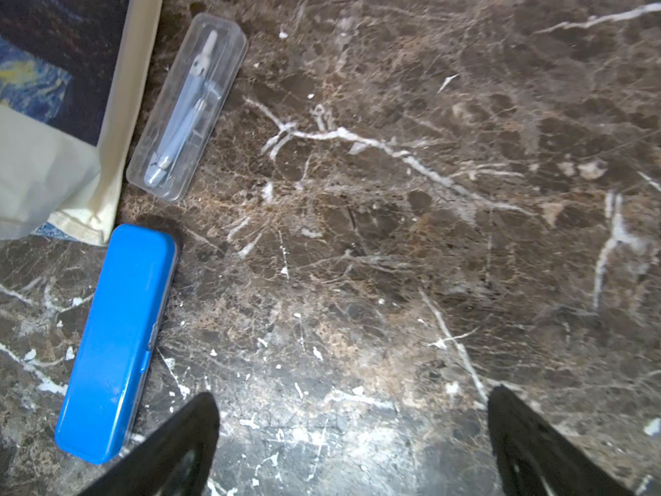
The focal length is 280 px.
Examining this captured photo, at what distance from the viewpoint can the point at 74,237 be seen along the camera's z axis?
0.239 metres

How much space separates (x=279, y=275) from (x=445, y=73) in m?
0.183

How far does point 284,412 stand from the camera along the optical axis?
19.7 cm

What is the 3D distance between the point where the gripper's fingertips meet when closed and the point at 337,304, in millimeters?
101

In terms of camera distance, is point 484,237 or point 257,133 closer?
point 484,237

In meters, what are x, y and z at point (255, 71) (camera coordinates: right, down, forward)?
(-0.059, -0.132, 0.228)

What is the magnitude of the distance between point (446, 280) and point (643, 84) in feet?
0.569

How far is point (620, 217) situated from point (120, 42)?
14.17 inches

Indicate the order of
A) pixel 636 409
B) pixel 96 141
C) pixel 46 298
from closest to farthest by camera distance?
1. pixel 636 409
2. pixel 96 141
3. pixel 46 298

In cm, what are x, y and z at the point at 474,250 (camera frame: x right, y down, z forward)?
(9.7, 0.2, 17.9)

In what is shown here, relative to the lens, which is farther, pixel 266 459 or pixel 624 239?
pixel 266 459

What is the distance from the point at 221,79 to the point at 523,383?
0.294 meters

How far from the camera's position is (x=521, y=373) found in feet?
0.544

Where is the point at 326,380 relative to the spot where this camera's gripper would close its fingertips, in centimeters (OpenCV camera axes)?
(-0.9, 3.5, 9.8)

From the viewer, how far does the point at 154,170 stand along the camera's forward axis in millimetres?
227

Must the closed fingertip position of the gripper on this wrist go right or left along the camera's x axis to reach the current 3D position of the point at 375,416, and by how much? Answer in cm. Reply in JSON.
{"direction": "right", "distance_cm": 2.3}

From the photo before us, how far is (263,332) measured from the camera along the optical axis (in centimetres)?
20.6

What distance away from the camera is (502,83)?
0.606ft

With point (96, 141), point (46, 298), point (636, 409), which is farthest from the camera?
point (46, 298)

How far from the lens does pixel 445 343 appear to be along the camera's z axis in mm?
178

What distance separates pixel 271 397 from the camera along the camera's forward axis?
0.658ft

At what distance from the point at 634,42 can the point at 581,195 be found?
0.339 feet

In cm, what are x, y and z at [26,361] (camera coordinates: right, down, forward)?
(-25.2, 8.8, 25.1)

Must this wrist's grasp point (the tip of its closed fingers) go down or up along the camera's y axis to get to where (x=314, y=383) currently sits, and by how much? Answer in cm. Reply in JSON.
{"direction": "down", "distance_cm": 3.8}

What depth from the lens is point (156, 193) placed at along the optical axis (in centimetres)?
22.5

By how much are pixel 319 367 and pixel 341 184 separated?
0.122 metres
